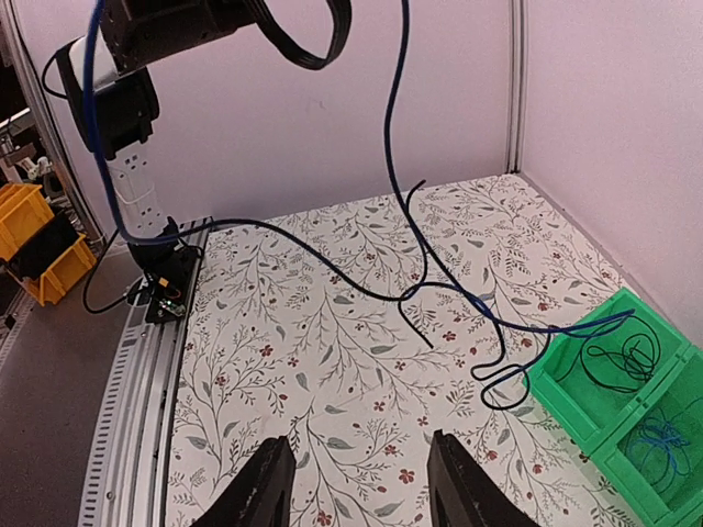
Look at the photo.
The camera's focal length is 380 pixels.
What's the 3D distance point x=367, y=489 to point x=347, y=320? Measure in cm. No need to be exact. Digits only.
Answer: 24
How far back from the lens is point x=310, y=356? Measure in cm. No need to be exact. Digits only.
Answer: 48
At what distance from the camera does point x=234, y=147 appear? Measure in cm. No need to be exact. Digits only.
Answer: 73
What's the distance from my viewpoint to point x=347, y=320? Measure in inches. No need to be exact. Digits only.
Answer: 21
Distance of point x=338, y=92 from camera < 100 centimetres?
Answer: Yes
